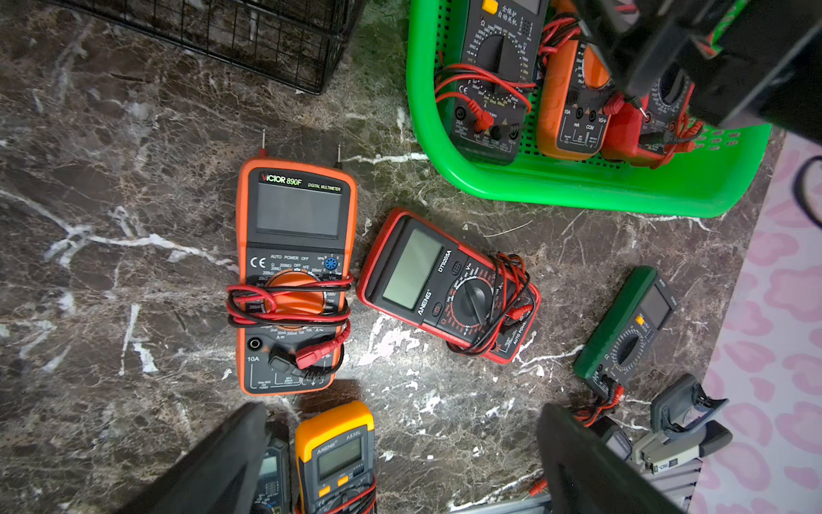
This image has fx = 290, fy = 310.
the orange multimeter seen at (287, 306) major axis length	0.166 m
